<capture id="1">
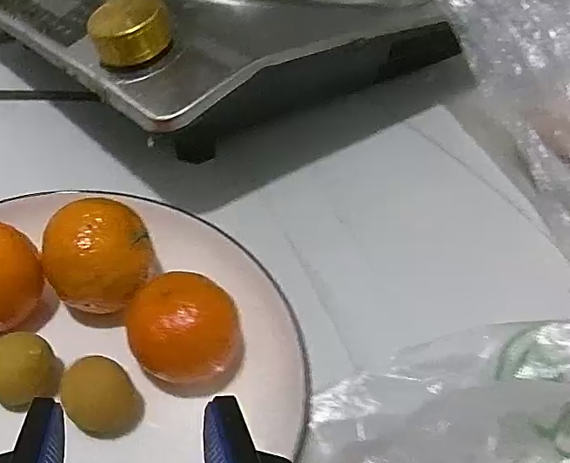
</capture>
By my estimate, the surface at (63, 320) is 198 millimetres from the camera.
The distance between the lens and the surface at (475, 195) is 325 millimetres.
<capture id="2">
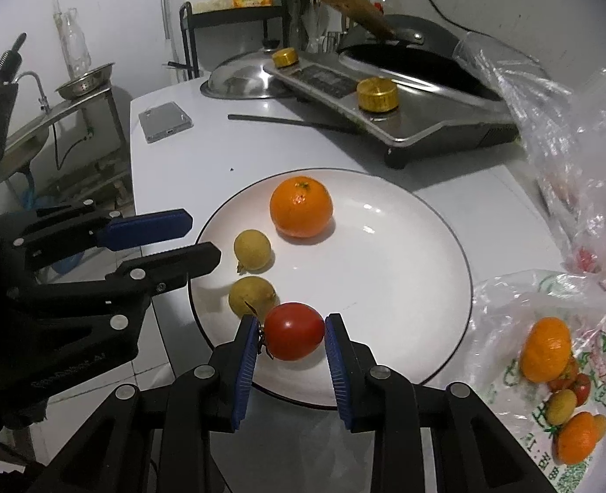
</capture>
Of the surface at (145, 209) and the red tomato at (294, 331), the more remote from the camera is the surface at (145, 209).
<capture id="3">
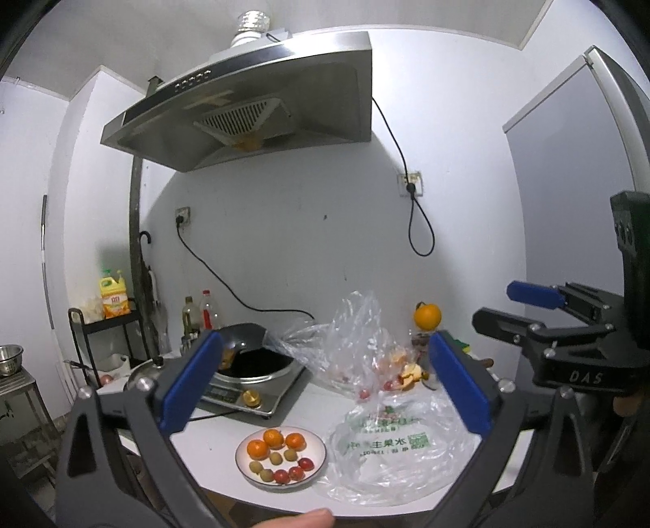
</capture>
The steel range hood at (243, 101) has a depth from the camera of 630 millimetres.
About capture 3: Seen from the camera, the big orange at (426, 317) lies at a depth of 752 millimetres.
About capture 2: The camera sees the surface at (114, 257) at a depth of 1080 millimetres.
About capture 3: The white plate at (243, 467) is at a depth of 327 millimetres.
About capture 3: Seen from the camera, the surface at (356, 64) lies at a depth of 429 millimetres.
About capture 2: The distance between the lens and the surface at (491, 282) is 162 millimetres.
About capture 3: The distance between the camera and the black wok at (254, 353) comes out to 710 millimetres.
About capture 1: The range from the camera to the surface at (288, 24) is 275 millimetres.
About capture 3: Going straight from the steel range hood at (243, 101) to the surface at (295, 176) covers 378 millimetres.
